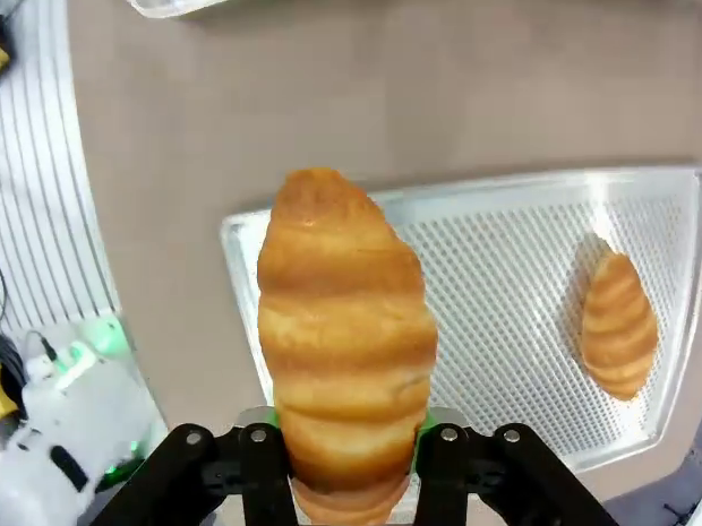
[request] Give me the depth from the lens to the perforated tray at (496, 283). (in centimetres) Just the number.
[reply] 29.4
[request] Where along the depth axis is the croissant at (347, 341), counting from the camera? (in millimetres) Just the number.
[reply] 97
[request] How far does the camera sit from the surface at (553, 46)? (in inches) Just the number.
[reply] 9.4
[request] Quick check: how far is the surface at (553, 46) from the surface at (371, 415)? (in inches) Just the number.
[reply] 10.9
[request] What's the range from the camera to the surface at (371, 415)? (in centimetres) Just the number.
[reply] 9.9
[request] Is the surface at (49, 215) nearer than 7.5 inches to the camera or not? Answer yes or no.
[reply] no
